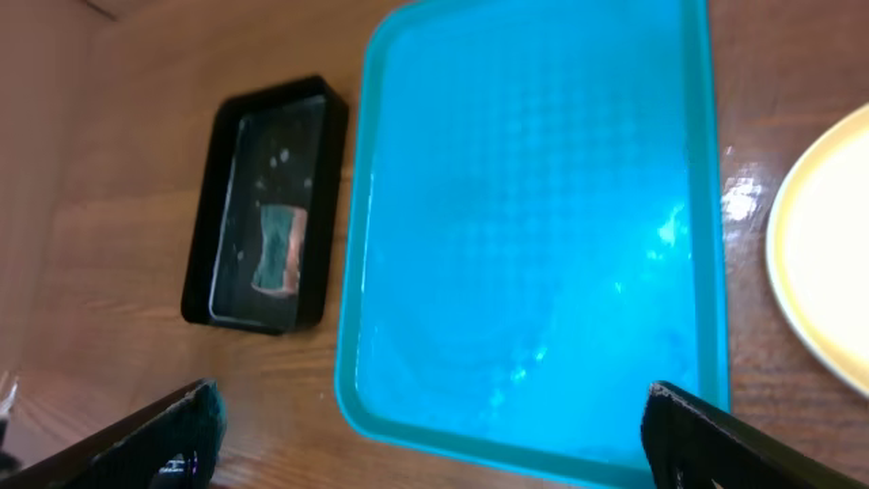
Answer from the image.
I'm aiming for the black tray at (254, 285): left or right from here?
left
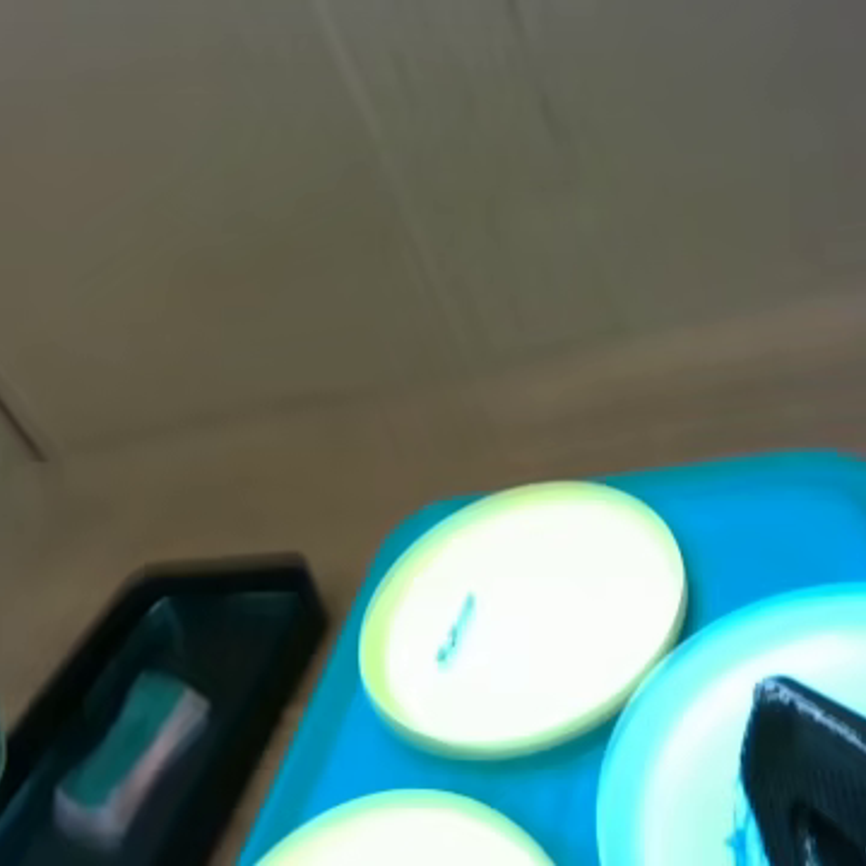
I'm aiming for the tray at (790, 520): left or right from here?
right
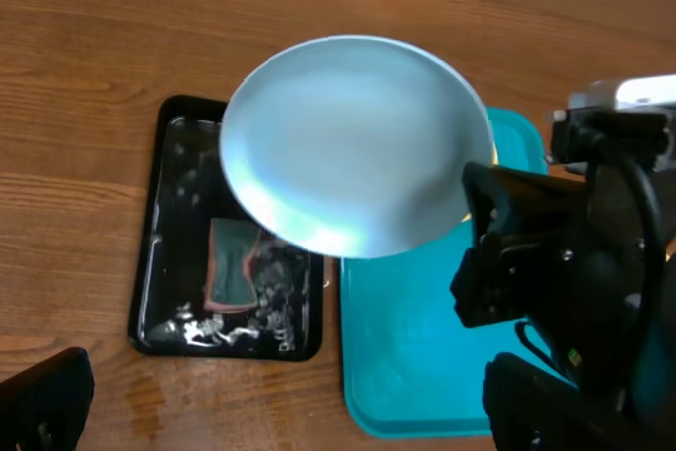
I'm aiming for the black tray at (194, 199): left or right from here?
left
